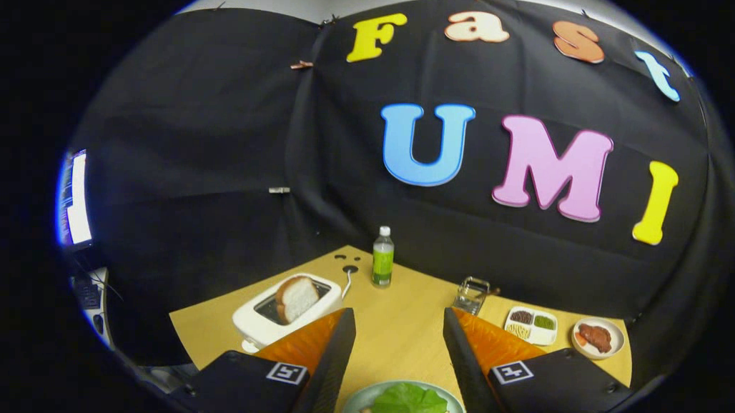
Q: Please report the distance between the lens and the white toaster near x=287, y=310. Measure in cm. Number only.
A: 32.0
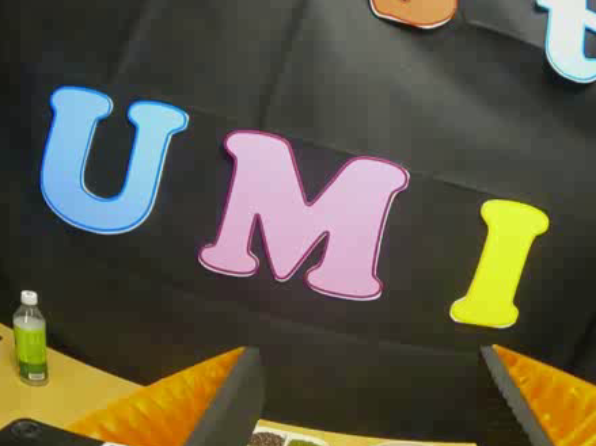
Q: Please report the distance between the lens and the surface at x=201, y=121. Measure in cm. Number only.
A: 81.8
